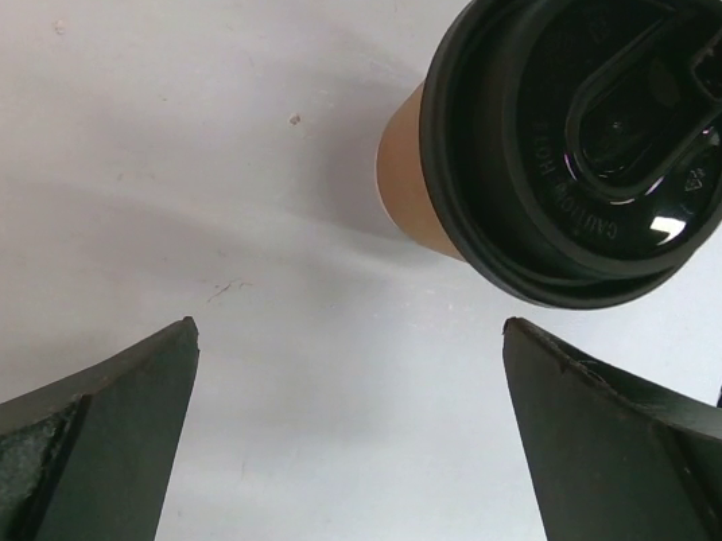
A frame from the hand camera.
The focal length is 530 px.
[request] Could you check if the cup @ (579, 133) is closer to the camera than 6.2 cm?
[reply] no
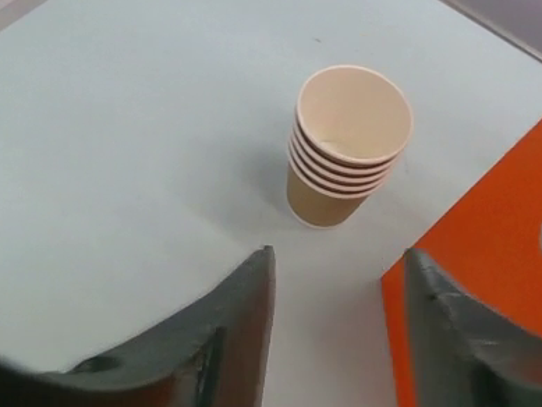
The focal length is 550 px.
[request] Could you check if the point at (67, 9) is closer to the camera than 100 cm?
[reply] yes
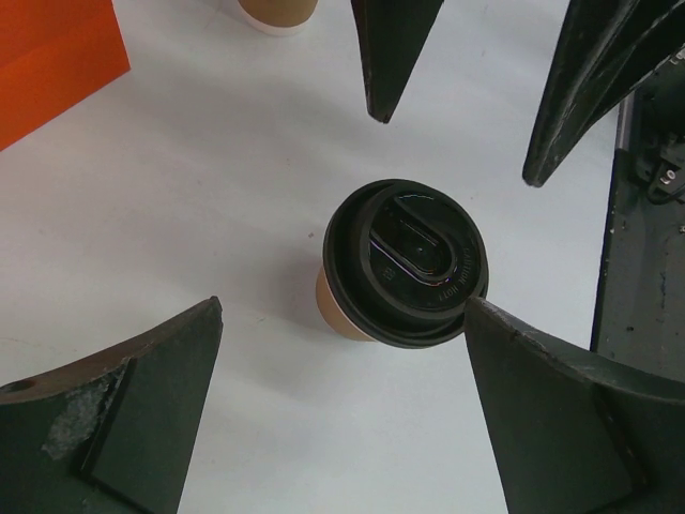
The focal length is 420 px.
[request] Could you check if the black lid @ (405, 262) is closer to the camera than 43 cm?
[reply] yes
